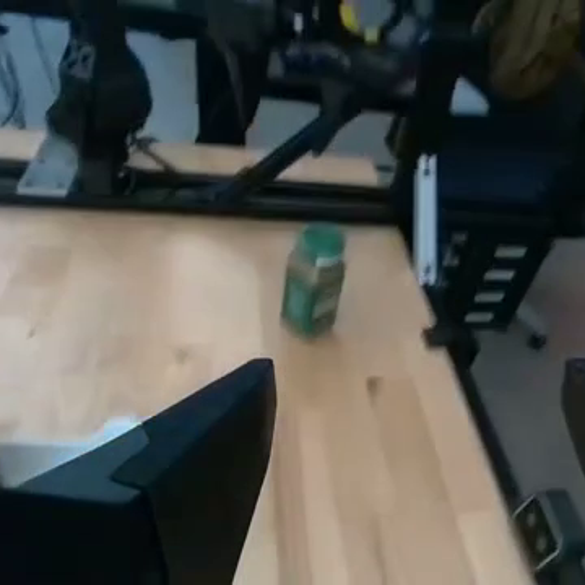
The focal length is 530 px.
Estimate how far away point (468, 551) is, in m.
0.392
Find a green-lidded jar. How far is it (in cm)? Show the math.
Pixel: (316, 273)
Edge pixels: (307, 336), (321, 223)
Size in pixels = sqrt((321 - 307)**2 + (336 - 223)**2) = 114 px
Real size ~ 11.0 cm
Depth = focal length * real size / size in pixels = 530 * 11.0 / 114 = 51.1 cm
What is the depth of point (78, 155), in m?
0.566
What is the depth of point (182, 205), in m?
0.620
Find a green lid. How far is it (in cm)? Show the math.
Pixel: (322, 238)
Edge pixels: (299, 240), (343, 240)
Size in pixels = 343 - 299 = 44 px
Real size ~ 4.0 cm
Depth = focal length * real size / size in pixels = 530 * 4.0 / 44 = 48.2 cm
